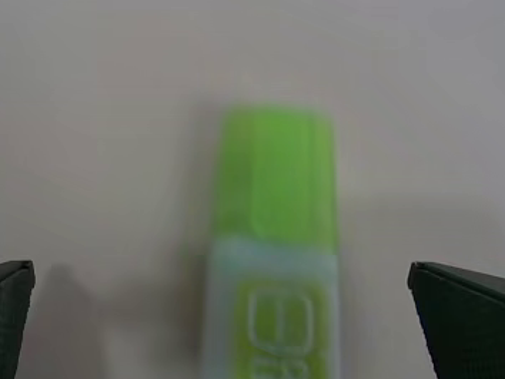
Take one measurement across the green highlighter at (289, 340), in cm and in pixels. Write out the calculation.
Physical size ~ 2.4 cm
Edges: (203, 340), (338, 340)
Size in pixels = 338 - 203 = 135 px
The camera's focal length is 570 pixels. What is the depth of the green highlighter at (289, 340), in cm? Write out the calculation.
Distance from the camera = focal length * physical size / size in pixels = 570 * 2.4 / 135 = 10.1 cm
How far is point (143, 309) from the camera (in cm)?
11.1
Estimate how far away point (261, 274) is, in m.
0.102
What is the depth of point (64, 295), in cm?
11.0
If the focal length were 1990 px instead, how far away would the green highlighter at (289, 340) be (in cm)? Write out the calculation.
Distance from the camera = focal length * physical size / size in pixels = 1990 * 2.4 / 135 = 35.4 cm
